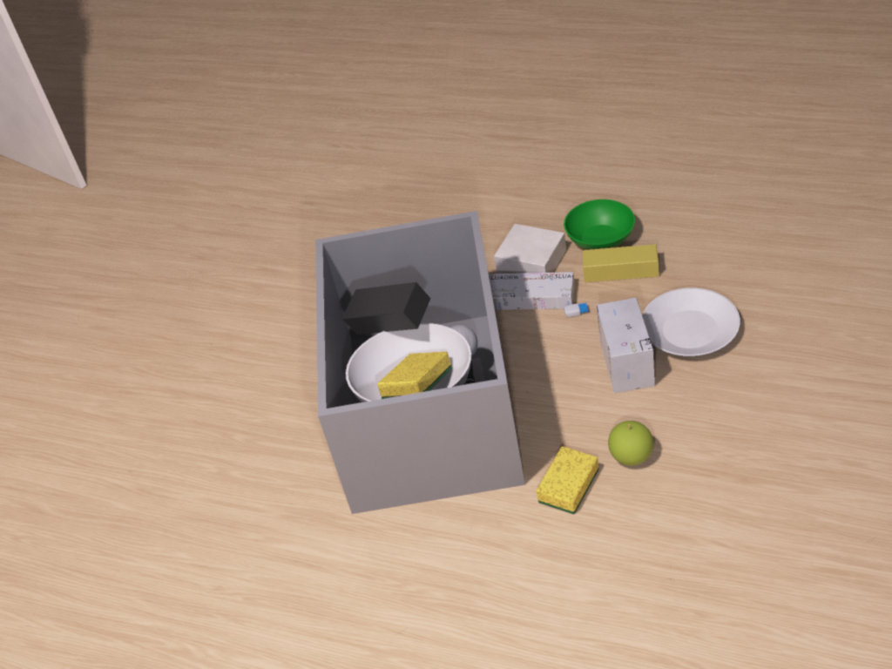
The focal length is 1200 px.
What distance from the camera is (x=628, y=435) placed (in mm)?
1724

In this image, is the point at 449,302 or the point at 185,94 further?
the point at 185,94

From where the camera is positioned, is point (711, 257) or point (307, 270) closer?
point (711, 257)

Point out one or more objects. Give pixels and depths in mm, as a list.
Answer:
- block (387, 308): 1781 mm
- plate (691, 321): 1943 mm

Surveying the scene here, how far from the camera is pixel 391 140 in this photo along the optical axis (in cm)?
244.5

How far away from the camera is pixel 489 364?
1.947m

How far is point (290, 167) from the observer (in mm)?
2433

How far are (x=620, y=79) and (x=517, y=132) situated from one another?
26.0 centimetres

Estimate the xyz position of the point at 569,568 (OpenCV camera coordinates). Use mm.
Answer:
(170, 322, 1650)

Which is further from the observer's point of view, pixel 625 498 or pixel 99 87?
pixel 99 87

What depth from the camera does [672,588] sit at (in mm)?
1602

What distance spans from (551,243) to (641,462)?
19.28 inches

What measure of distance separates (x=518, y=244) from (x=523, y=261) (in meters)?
0.048

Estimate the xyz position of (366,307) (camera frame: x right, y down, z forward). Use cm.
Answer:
(-12.0, -4.0, 181.2)

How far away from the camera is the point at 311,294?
2.143 metres

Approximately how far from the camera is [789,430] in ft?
5.772

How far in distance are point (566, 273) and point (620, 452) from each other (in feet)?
1.361

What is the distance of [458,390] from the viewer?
161.7cm
